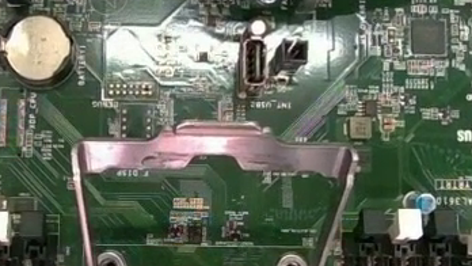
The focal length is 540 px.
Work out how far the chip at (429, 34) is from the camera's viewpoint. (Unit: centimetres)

roughly 17.1 centimetres

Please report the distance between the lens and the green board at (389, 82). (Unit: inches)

roughly 6.7 inches

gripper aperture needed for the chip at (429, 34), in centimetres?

roughly 1.1 centimetres

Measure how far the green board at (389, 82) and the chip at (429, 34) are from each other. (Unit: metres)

roughly 0.020 metres

